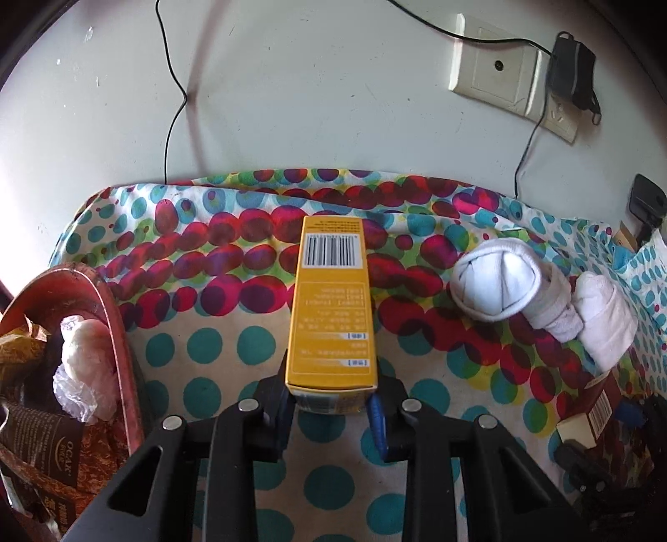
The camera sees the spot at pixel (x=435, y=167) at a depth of 224 mm.
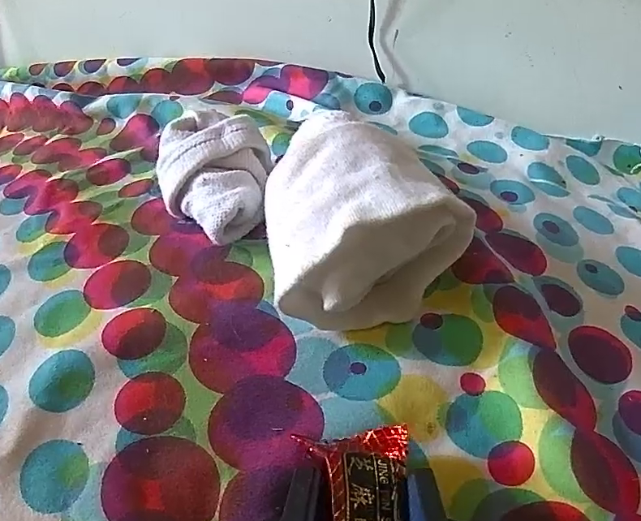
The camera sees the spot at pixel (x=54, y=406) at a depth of 141 mm.
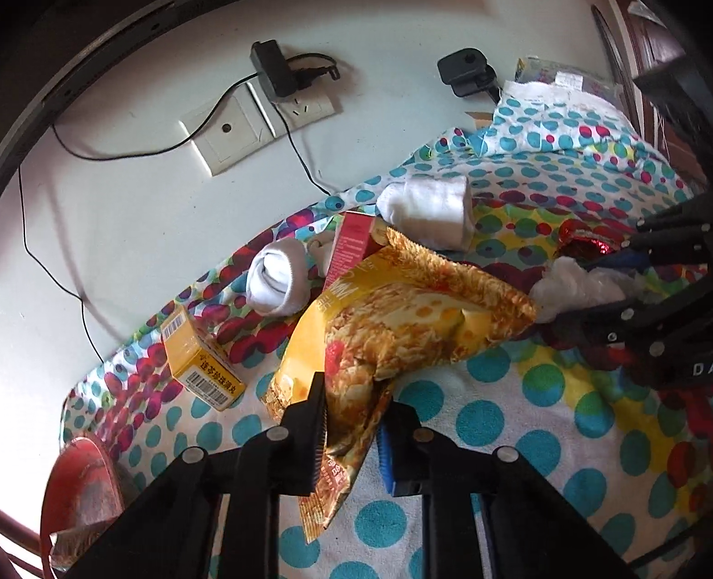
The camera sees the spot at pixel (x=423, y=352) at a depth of 89 mm.
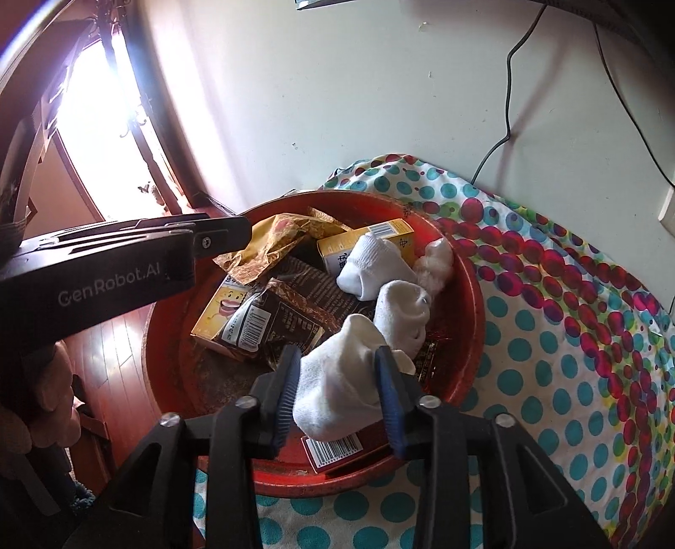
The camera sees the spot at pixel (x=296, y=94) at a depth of 459 mm.
